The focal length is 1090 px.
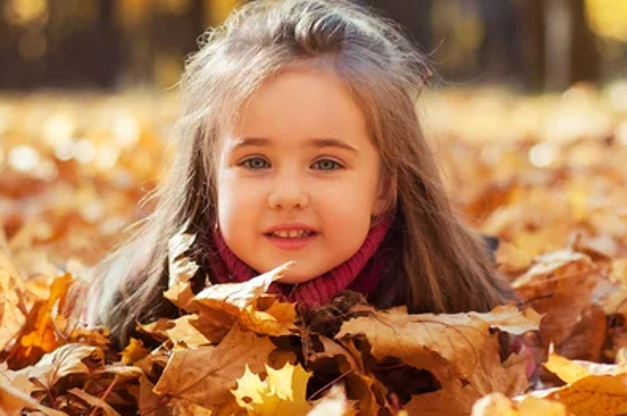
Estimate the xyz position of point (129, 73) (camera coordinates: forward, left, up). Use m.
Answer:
(32.82, 5.55, 4.04)

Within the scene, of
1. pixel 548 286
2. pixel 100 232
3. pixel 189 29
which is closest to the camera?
pixel 548 286

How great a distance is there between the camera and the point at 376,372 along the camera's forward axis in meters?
2.04

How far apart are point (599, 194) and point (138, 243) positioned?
7.70 ft

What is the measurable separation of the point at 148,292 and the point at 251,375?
1.79ft

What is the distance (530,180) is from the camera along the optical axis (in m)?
4.89

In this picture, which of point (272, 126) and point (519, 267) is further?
point (519, 267)

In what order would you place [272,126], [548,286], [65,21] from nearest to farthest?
[272,126]
[548,286]
[65,21]

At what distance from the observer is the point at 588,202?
3939mm

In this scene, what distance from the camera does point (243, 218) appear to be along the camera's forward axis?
2090 mm

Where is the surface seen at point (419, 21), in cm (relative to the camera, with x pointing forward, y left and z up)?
(4033, -392, 687)

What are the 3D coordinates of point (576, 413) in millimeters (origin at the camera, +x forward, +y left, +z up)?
(1780, -431, -336)

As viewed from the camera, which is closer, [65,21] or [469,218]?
[469,218]

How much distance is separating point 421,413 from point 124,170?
3408 millimetres

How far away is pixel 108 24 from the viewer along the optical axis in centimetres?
2768

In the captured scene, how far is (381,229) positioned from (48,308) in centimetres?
70

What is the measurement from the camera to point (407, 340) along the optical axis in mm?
1924

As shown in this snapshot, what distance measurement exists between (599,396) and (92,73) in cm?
3076

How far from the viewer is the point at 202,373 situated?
189 cm

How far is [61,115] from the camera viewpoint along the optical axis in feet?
29.6

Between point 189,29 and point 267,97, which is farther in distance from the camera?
point 189,29

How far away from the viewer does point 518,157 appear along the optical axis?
585 cm

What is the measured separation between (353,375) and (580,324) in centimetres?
71
